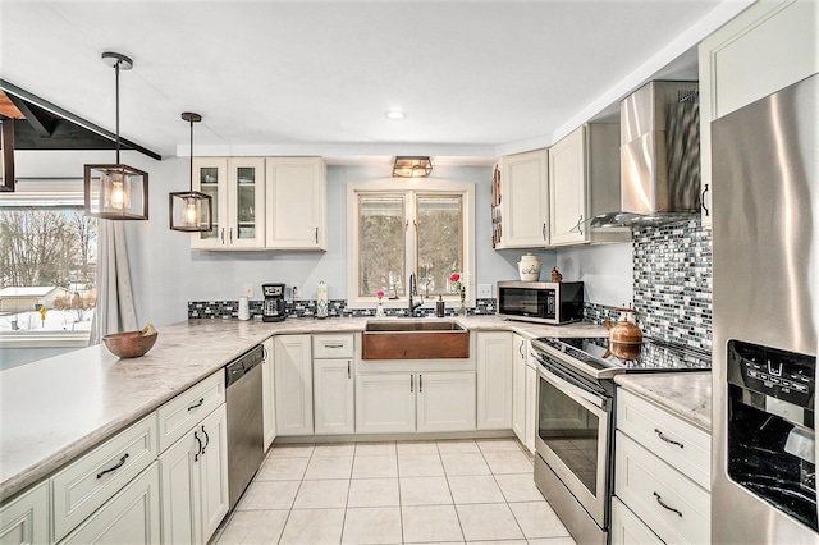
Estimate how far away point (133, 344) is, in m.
1.969
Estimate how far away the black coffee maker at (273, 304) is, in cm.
342.4
